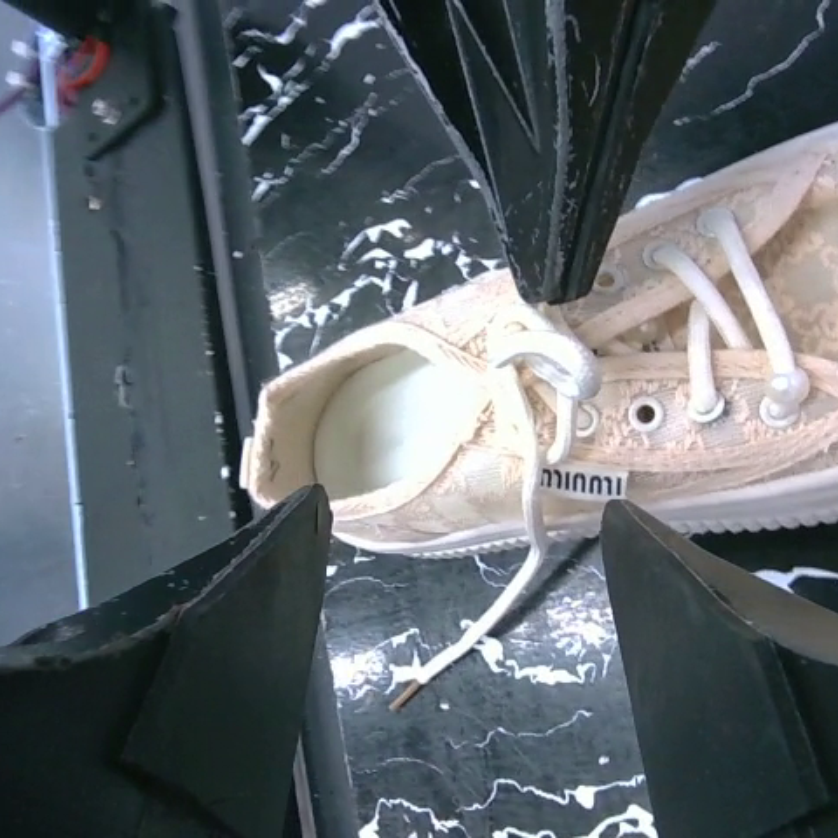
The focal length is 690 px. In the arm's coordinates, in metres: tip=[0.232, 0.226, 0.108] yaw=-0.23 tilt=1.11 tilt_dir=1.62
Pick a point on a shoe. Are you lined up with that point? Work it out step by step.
Shoe: pixel (786, 353)
Going straight down, the gripper lands at: (529, 519)
Error right in the image: about 0.066 m
Error up in the image: about 0.036 m
Image right, in the arm's axes = (cos(yaw), sin(yaw)) = (cos(-0.23), sin(-0.23)) = (0.974, -0.228)
Image up, in the arm's axes = (-sin(yaw), cos(yaw)) = (0.228, 0.974)
Move = error right * image right + error up * image up = 0.066 * (0.974, -0.228) + 0.036 * (0.228, 0.974) = (0.072, 0.020) m
Target = tip + move = (0.232, 0.226) + (0.072, 0.020) = (0.304, 0.246) m
Distance to move = sqrt(0.072^2 + 0.020^2) = 0.075 m
Lined up (within 0.02 m)? 0.075 >= 0.02, so no
